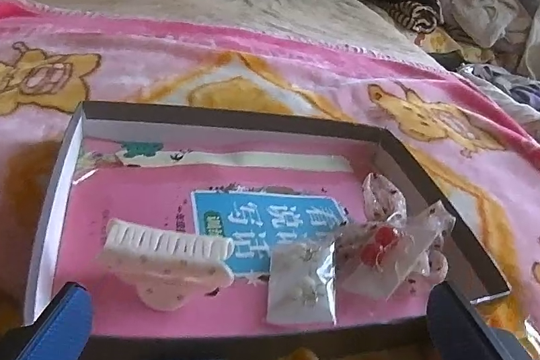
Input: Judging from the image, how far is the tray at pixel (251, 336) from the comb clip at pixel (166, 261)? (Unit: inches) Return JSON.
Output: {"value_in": 2.4}
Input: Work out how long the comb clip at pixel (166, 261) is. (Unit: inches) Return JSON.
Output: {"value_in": 2.8}
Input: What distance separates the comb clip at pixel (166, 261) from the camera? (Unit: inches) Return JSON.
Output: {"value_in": 8.4}
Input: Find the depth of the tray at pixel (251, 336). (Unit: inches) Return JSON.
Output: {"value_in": 7.2}
